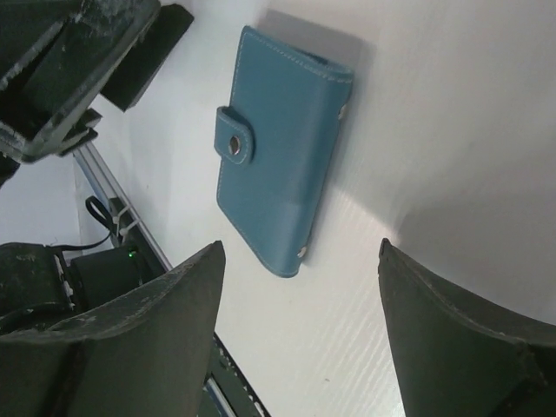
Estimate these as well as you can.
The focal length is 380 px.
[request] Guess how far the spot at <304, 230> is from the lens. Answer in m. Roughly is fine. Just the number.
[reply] 0.18
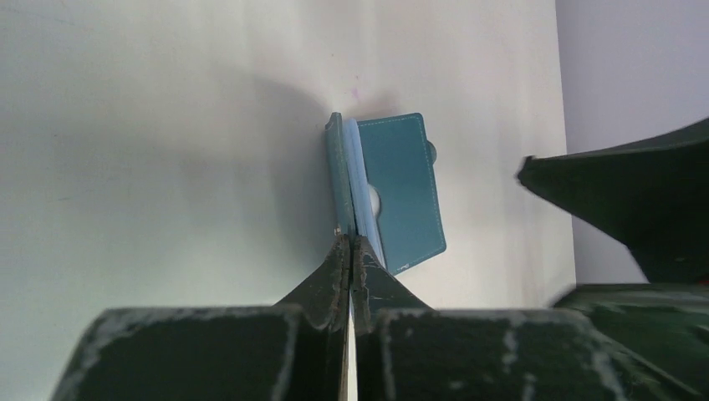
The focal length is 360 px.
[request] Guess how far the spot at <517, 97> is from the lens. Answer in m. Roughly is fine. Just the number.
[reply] 0.48
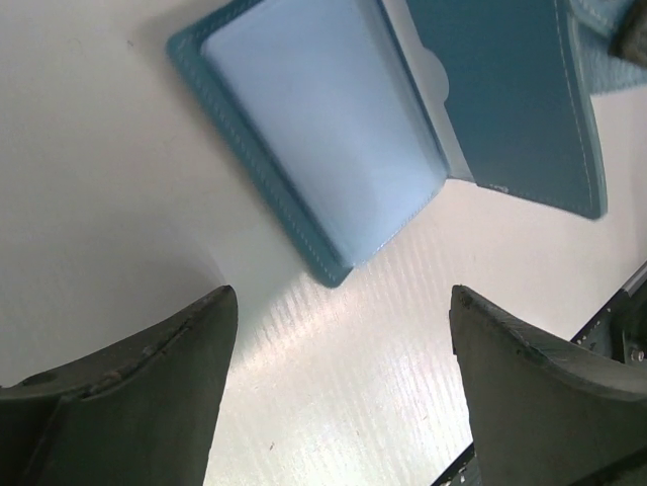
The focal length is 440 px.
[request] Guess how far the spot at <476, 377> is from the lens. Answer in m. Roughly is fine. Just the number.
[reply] 0.12
